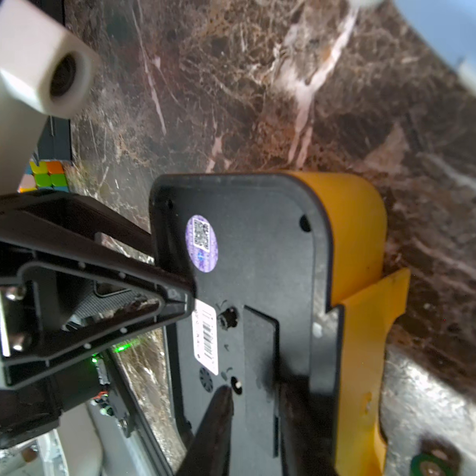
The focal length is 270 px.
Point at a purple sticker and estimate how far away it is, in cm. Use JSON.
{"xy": [198, 233], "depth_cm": 11.3}
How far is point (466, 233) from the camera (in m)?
0.079
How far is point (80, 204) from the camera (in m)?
0.144
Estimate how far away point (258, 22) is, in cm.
11.6
